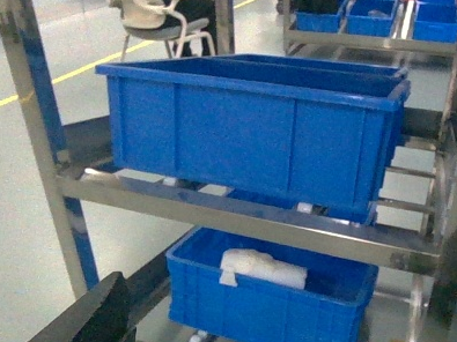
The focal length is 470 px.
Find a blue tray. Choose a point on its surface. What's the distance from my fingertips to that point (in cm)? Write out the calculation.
Where the fingertips would meet: at (327, 290), depth ≈ 10.0 cm
Blue tray: at (310, 324), depth ≈ 93.1 cm
Forward = object depth − fingertip depth = 93.1 − 10.0 = 83.1 cm
Right of the fingertips ≈ 3.9 cm
Down from the fingertips ≈ 25.5 cm
Straight-line distance = √(forward² + right² + down²) = √(83.1² + 3.9² + 25.5²) = 87.0 cm
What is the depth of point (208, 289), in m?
0.98
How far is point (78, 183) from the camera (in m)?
0.78
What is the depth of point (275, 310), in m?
0.94
